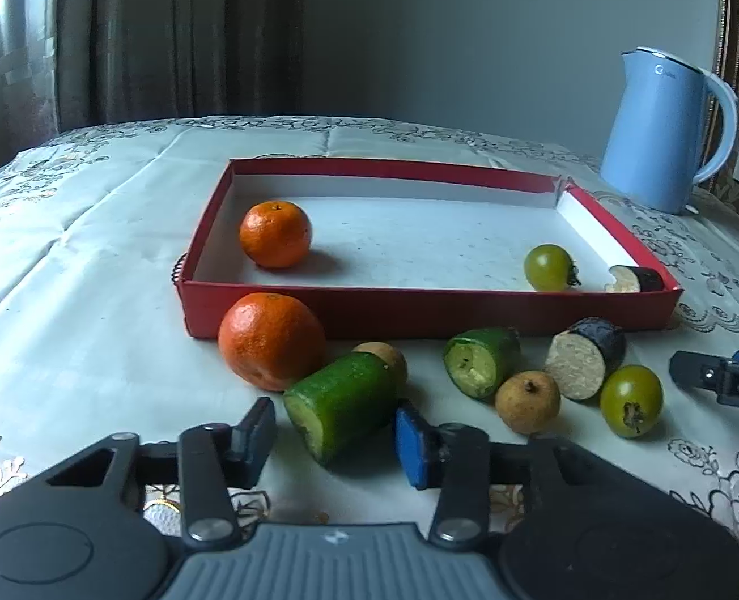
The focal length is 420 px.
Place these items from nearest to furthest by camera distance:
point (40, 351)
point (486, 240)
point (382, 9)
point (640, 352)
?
point (40, 351)
point (640, 352)
point (486, 240)
point (382, 9)

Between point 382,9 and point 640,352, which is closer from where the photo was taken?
point 640,352

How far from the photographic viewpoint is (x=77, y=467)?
7.3cm

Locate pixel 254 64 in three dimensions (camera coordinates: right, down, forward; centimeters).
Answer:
(-32.8, -70.2, 108.6)

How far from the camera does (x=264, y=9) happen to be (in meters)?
1.001

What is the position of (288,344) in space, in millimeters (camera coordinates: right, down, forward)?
(-31, 17, 160)

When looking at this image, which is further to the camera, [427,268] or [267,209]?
[427,268]

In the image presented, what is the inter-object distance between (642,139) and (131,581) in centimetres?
66.7

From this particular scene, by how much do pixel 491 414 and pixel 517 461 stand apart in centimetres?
9.1

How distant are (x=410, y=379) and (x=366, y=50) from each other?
123.2 cm

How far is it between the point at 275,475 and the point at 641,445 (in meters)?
0.171

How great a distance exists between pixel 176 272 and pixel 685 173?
2.138 ft

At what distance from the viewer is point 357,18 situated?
108.3 cm

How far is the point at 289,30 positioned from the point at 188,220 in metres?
1.154

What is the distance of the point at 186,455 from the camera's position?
0.084 m

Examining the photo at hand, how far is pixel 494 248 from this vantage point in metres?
0.313

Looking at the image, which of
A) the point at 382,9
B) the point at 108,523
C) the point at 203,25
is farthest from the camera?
the point at 382,9

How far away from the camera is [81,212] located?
0.306 meters

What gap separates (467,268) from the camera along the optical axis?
0.283m

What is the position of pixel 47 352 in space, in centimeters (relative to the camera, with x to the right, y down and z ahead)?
(-16.7, 2.7, 17.3)

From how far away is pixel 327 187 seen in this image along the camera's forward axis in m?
0.350

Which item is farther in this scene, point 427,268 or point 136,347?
point 427,268

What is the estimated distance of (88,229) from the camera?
28.1 centimetres
